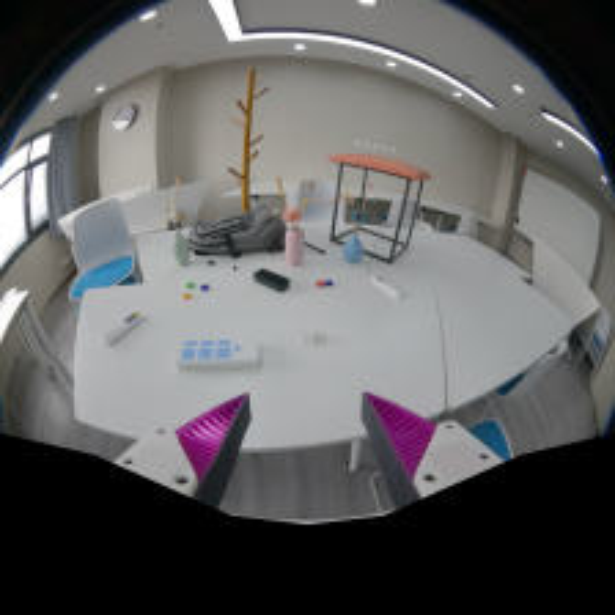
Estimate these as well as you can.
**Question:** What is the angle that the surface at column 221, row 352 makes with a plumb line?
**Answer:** 89 deg

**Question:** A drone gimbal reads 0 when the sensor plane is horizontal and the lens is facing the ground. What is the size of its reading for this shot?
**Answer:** 53 deg

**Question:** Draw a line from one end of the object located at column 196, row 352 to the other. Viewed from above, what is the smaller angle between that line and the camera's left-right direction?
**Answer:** 7 deg

